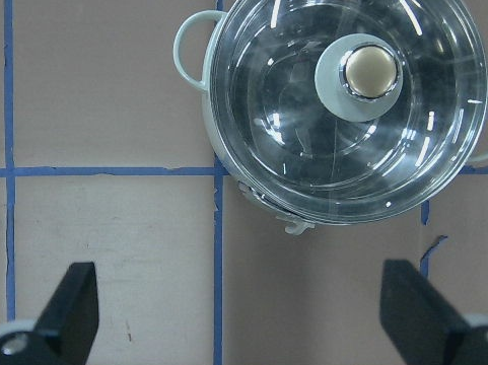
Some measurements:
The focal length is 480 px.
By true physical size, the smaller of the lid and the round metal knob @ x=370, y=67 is the round metal knob.
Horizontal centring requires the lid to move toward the left.
